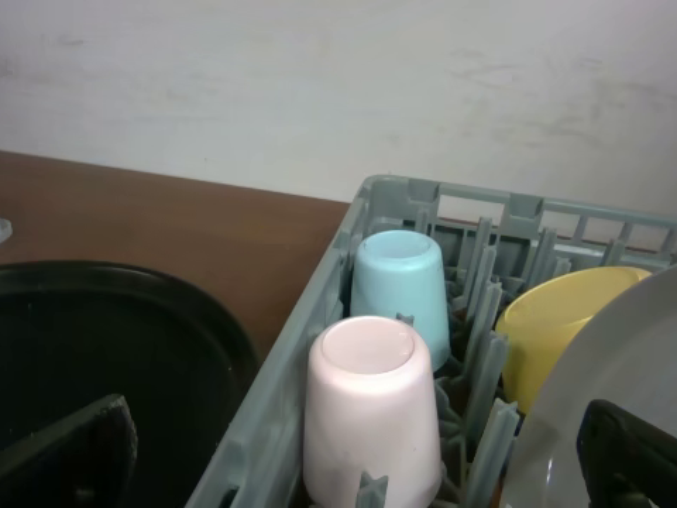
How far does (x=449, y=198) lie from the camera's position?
56.5 centimetres

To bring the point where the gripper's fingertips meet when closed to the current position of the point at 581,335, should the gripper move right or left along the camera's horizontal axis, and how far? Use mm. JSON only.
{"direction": "right", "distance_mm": 117}

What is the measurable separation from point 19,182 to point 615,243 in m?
0.729

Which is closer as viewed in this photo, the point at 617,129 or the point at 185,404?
the point at 185,404

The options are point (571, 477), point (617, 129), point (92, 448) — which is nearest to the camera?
point (92, 448)

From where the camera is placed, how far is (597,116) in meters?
0.519

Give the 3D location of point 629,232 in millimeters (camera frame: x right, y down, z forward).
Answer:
(268, -20, 411)

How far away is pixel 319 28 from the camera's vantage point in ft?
1.791

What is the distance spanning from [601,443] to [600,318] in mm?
149

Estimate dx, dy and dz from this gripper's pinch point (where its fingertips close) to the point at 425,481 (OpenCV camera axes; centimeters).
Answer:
(4.1, 7.8, 13.0)

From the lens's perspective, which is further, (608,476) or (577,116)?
(577,116)

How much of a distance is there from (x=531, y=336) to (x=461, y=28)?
0.395 meters

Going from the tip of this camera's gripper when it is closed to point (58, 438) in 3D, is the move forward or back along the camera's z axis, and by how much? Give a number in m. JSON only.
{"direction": "back", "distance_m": 0.020}

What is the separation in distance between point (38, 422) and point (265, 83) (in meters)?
0.453

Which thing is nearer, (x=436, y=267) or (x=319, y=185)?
(x=436, y=267)

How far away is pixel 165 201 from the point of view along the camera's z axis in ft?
1.983

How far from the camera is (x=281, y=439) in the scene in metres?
0.223

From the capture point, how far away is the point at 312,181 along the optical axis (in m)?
0.637

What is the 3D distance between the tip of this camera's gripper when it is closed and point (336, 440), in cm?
12.4

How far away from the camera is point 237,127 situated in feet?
2.055

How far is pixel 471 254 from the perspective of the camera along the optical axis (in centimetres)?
45.3

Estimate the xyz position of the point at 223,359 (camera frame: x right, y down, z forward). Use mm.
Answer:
(-85, 78, 343)

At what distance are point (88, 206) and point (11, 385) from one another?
1.030 ft

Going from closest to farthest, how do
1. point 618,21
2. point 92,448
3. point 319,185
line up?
point 92,448, point 618,21, point 319,185

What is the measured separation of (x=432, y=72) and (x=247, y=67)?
0.765 ft

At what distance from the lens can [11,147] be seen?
0.725 metres

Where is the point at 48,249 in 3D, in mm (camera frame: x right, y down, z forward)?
(-302, -5, 482)
